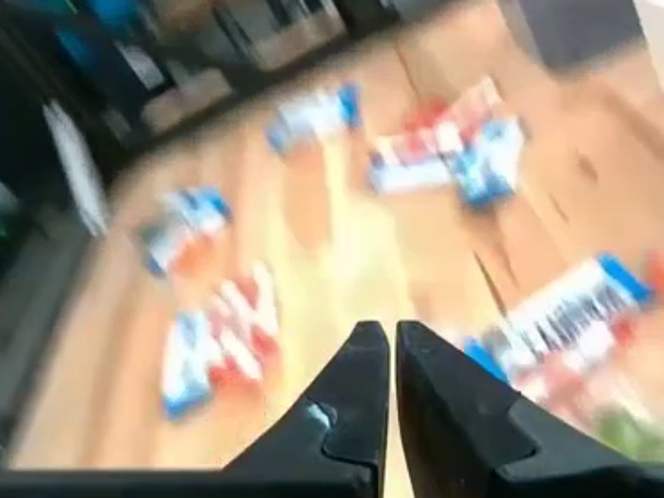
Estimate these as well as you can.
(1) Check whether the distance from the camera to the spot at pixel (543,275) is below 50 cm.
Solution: Yes.
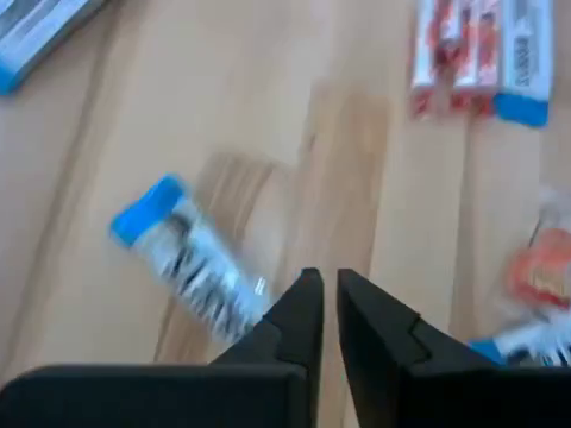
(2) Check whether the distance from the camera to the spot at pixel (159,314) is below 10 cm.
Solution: No.
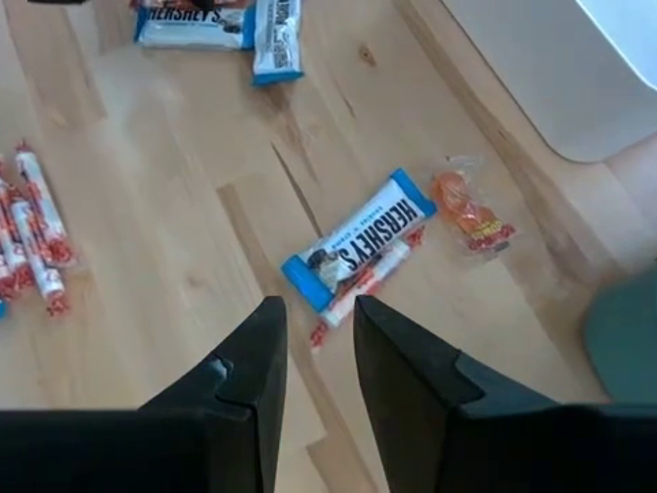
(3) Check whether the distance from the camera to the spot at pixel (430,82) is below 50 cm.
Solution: Yes.
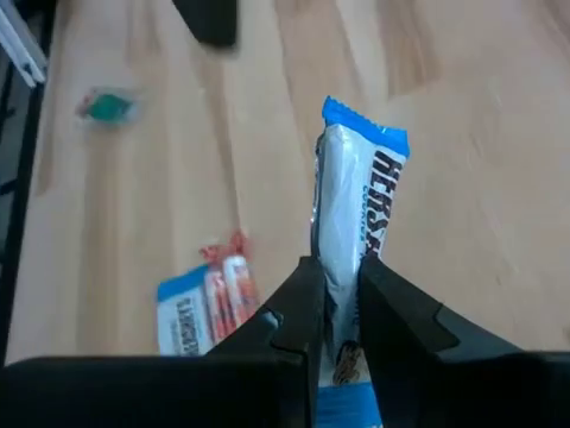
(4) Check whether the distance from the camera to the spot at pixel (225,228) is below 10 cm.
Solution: No.
